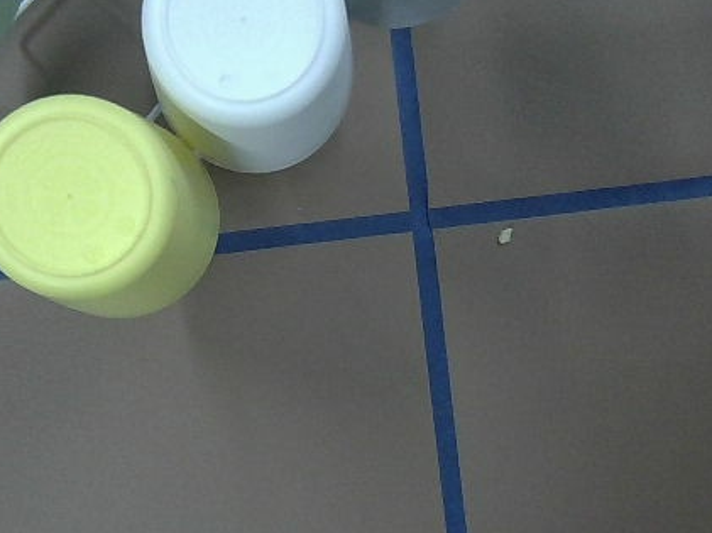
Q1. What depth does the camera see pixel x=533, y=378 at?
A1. 38.7 centimetres

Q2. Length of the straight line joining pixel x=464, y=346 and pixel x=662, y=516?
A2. 12.9 centimetres

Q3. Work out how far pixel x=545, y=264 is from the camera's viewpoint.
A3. 38.9 centimetres

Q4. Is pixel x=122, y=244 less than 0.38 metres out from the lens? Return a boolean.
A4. true

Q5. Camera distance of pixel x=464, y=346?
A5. 38.4 centimetres

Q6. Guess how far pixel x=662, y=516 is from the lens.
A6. 39.1 centimetres

